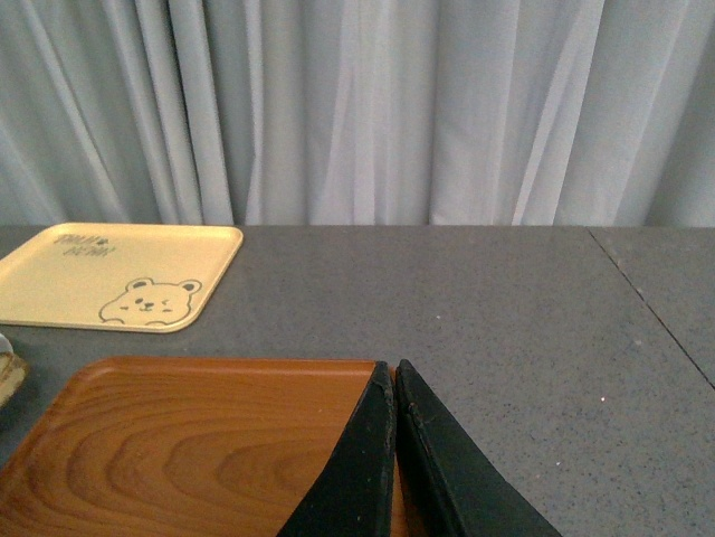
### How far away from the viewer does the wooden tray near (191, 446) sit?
35.8 cm

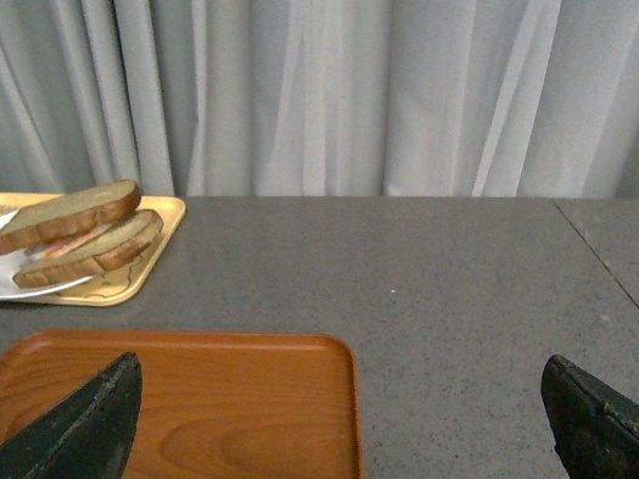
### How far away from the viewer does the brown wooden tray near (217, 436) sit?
35.2 cm

